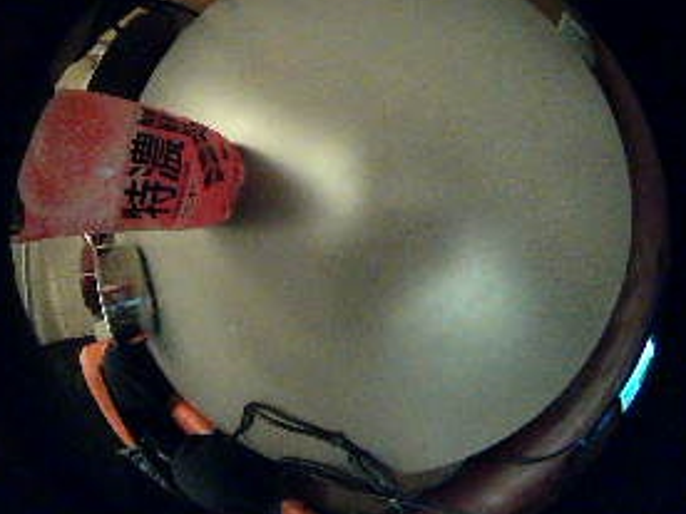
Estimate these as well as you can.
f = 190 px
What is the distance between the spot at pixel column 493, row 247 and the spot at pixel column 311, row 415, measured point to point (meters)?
0.157
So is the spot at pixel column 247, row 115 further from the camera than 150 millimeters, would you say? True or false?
False
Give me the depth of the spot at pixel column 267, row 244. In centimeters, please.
9.1
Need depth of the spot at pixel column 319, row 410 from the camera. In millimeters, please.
109
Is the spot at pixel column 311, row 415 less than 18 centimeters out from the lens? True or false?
True
